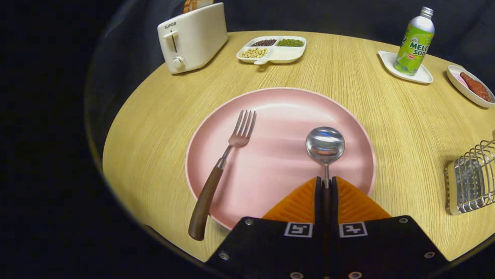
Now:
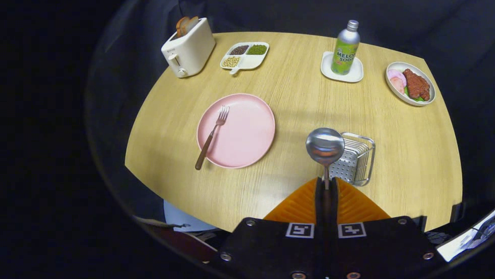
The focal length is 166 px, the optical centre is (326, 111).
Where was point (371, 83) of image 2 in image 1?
[441, 86]
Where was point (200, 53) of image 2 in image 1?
[208, 41]
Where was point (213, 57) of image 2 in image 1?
[225, 51]
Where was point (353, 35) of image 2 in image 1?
[429, 22]
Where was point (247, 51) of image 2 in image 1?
[276, 43]
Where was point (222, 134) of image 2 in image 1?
[245, 165]
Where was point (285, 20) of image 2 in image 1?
[313, 21]
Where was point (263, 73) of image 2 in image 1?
[306, 68]
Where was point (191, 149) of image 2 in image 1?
[180, 189]
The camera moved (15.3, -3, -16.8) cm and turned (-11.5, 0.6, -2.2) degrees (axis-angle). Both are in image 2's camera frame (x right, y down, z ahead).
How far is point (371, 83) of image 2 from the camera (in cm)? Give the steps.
Same point in image 1: (441, 86)
Lens distortion: too large to triangulate
Depth ~ 48.9 cm
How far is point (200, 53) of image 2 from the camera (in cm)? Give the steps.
Same point in image 1: (208, 41)
Lens distortion: too large to triangulate
Depth ~ 39.4 cm
